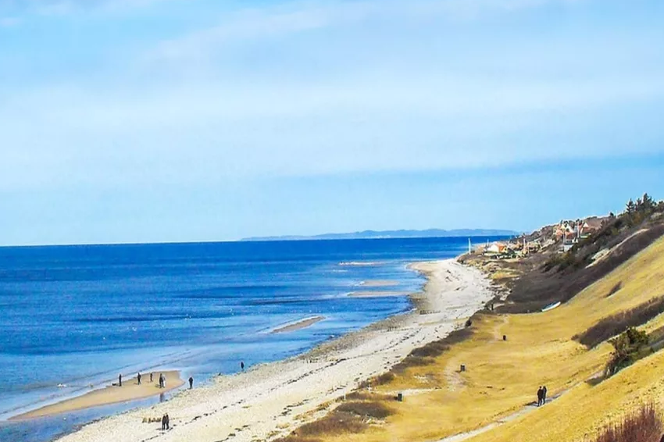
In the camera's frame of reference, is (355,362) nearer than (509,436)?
No

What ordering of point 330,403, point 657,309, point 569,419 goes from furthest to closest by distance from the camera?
point 657,309
point 330,403
point 569,419

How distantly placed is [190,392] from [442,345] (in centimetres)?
1574

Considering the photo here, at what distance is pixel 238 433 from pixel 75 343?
143 ft

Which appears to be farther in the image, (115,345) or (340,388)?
(115,345)

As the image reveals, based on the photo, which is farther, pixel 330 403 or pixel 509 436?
pixel 330 403

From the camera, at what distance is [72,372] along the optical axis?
5858cm

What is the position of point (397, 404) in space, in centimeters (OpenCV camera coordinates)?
(266, 754, 3639)

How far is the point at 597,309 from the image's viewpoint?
60717mm

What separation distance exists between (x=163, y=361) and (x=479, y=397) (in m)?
31.2

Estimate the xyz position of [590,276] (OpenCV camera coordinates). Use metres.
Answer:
(22.85, 5.01, 79.64)

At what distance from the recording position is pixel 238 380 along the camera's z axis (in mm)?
51752

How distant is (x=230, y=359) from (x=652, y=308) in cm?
2924

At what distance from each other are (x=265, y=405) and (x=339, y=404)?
489 centimetres

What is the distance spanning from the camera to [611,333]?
47162mm

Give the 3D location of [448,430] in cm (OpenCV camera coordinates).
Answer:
(405, 734, 3107)

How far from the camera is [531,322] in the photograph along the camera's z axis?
6464cm

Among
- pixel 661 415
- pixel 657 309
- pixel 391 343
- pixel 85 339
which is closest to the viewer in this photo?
pixel 661 415

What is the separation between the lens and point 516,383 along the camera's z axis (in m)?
41.4

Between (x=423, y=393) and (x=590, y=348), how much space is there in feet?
41.4

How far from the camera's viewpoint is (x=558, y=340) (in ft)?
173

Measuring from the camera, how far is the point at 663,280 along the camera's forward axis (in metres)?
55.1

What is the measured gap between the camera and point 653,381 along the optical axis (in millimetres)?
24014
